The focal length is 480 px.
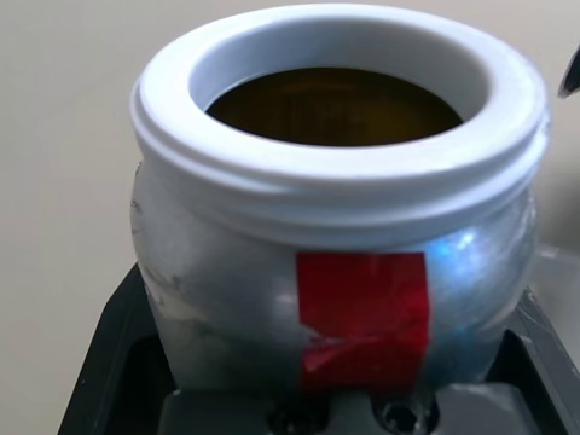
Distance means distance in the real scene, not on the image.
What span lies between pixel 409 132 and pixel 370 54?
1.6 cm

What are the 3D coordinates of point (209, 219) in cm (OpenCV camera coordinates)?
(-1.0, 0.0, 6.0)

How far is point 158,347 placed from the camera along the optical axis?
8.2cm

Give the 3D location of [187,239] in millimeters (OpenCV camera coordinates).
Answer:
(-13, 3, 63)

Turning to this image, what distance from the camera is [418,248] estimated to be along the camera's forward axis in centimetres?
6.1

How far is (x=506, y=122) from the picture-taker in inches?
2.43

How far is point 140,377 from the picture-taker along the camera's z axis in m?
0.080

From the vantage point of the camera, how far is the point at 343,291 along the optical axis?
6.0 centimetres

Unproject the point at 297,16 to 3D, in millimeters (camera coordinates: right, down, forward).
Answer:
(1, -36, 83)

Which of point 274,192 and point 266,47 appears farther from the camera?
point 266,47

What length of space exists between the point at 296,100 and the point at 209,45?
0.021 meters

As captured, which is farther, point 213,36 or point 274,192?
point 213,36

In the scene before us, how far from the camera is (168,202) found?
0.211ft

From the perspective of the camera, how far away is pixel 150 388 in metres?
0.083

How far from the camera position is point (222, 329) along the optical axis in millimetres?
64

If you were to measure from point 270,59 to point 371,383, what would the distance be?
0.057m

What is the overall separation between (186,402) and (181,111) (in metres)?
0.039

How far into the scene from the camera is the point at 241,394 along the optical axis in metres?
0.064
